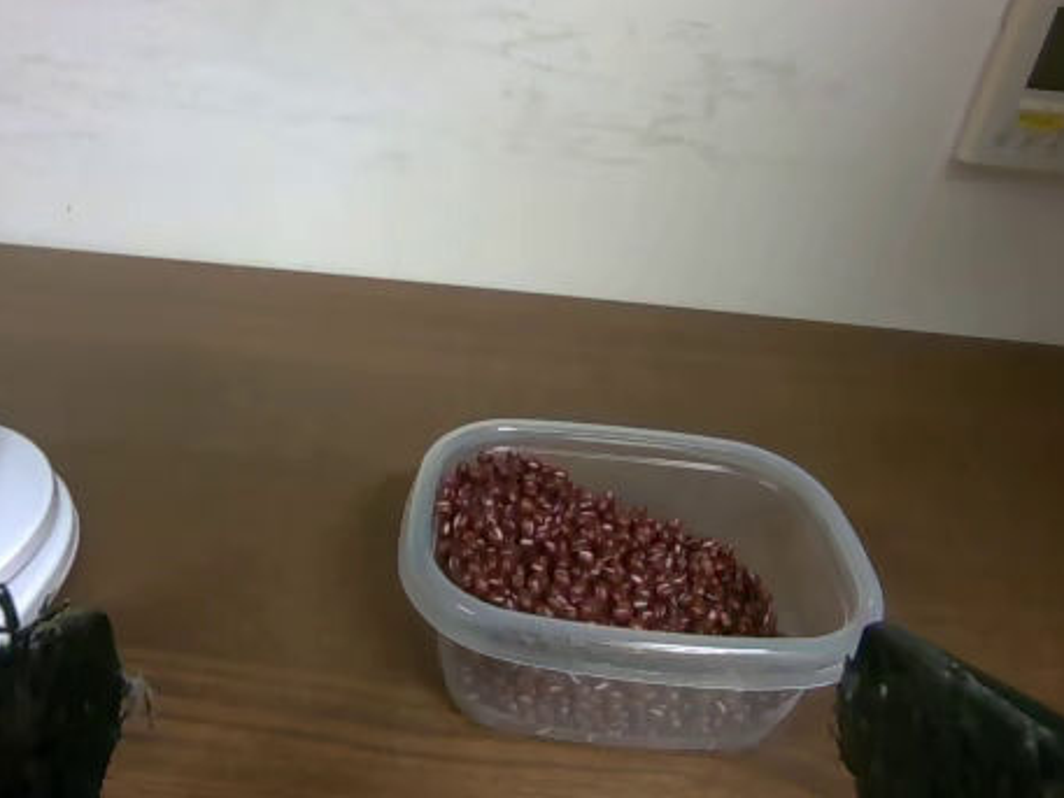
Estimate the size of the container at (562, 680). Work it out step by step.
Real span ≈ 15.4 cm
Edges: (399, 564), (881, 612)
Span in the image = √((881 − 399)² + (612 − 564)²) = 484 px
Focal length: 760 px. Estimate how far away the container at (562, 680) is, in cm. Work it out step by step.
Depth = focal length × real span ÷ span in the image = 760 × 15.4 ÷ 484 = 24.2 cm
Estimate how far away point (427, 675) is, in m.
0.291
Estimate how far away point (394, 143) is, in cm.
57.9
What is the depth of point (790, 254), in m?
0.610
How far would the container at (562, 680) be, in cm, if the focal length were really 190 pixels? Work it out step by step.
Depth = focal length × real span ÷ span in the image = 190 × 15.4 ÷ 484 = 6.0 cm
